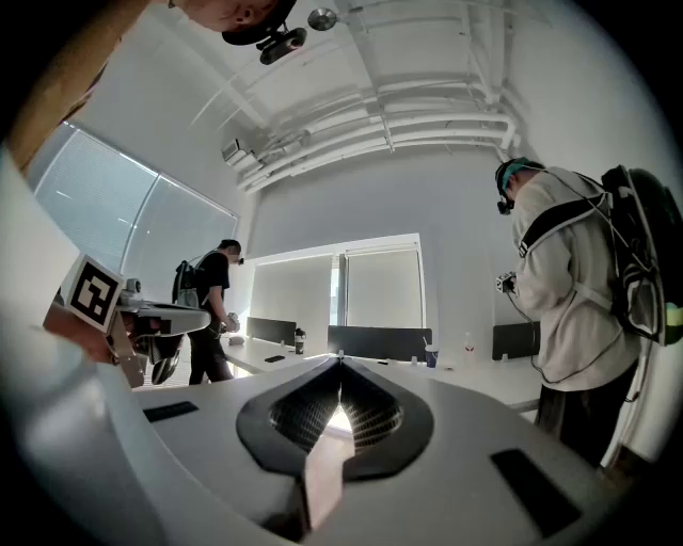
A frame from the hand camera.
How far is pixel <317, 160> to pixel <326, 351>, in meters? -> My estimate is 2.061 m.
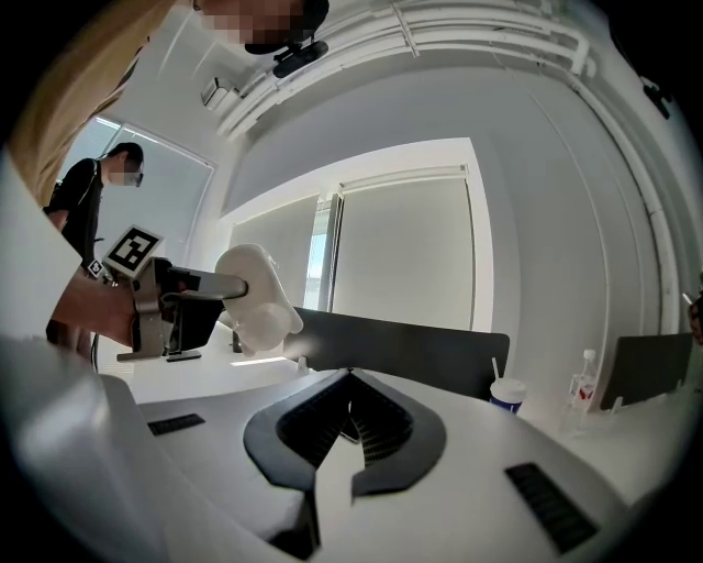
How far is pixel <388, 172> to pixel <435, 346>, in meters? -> My estimate is 0.889 m.
